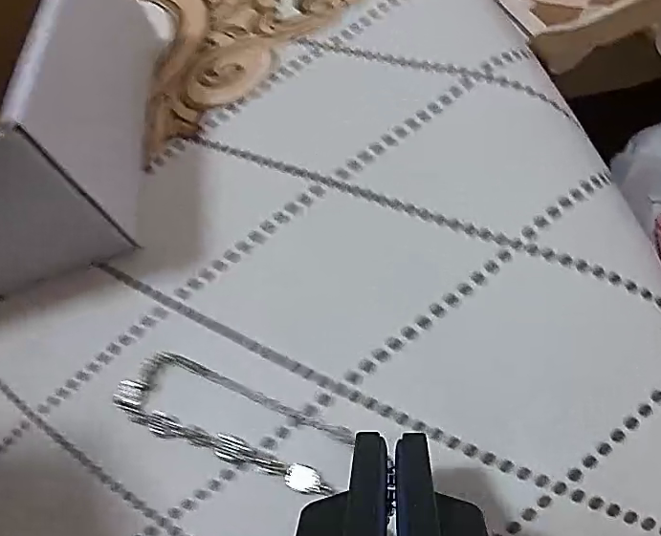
| point (x=131, y=141) or point (x=391, y=293) farther away | point (x=131, y=141) |
| point (x=212, y=200) or point (x=627, y=322) farther away | point (x=212, y=200) |
| point (x=423, y=407) or point (x=97, y=97) farther away | point (x=97, y=97) |
| point (x=97, y=97) ↔ point (x=423, y=407) distance | 147 mm |
| point (x=391, y=293) to point (x=55, y=4) dist | 144 mm |
| depth to point (x=55, y=4) | 166 mm |
